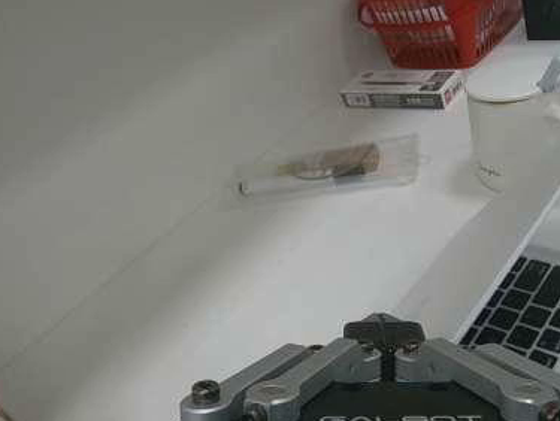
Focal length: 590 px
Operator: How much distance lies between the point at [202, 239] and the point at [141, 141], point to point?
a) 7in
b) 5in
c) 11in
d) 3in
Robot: b) 5in
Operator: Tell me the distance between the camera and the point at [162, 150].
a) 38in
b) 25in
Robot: b) 25in
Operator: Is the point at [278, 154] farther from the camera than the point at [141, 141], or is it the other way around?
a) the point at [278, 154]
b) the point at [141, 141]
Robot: a) the point at [278, 154]
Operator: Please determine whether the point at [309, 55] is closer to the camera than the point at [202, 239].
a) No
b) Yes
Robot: a) No
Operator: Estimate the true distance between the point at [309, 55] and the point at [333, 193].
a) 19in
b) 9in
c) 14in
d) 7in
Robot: b) 9in
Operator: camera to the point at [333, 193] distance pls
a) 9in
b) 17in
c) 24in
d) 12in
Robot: c) 24in
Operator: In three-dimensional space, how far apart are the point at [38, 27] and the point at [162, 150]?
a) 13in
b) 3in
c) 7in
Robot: c) 7in
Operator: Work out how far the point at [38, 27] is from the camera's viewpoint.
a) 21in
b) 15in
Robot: a) 21in
